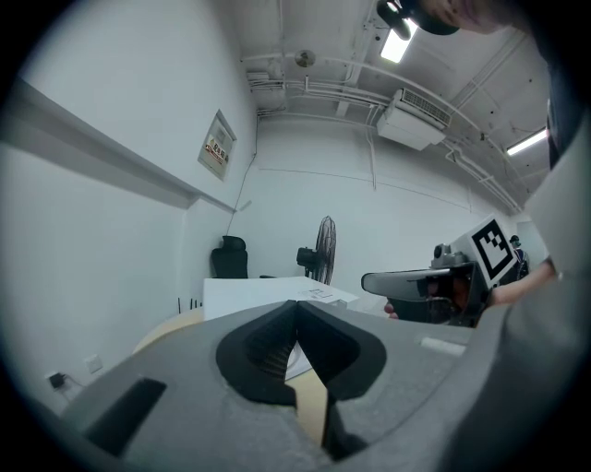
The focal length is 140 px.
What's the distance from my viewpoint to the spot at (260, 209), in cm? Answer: 177.1 centimetres.
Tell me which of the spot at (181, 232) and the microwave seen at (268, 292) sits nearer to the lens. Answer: The microwave seen at (268, 292).
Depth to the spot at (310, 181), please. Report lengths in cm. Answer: 180.2 centimetres.
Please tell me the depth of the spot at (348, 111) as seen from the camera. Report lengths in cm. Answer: 170.0 centimetres.
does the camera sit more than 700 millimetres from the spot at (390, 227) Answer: Yes.
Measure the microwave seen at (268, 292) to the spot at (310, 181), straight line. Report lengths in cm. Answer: 168.7 centimetres.
